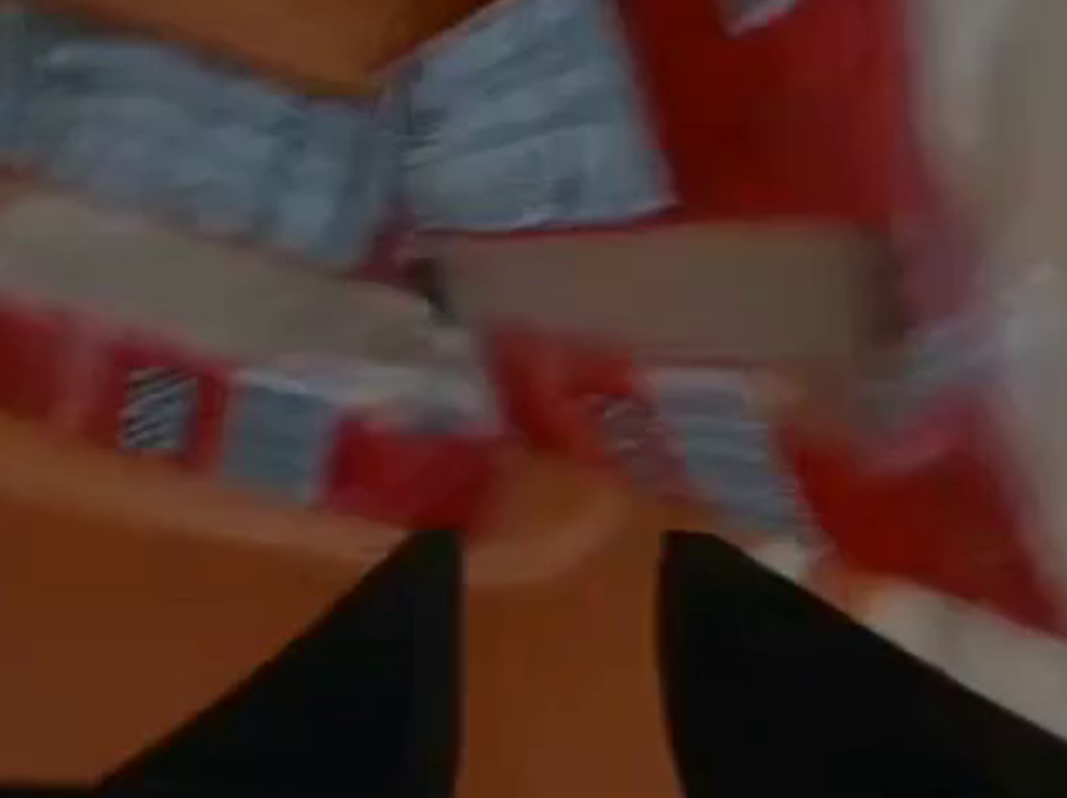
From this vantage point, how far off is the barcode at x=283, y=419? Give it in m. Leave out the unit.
0.276
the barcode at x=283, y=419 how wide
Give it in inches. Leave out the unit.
1.1
